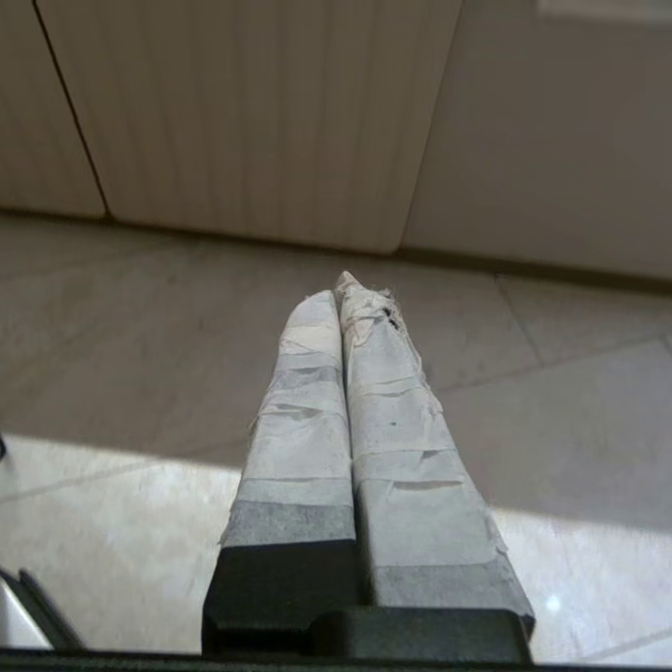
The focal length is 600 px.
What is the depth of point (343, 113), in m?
0.67
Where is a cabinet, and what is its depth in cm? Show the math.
Position in the image: (250, 113)
Edges: (81, 126), (428, 126)
Apparent size = 428 - 81 = 347 px
Actual size ≈ 41.9 cm
Depth = focal length * actual size / apparent size = 600 * 41.9 / 347 = 72.4 cm
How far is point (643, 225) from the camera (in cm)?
78.2
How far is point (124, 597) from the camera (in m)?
0.66
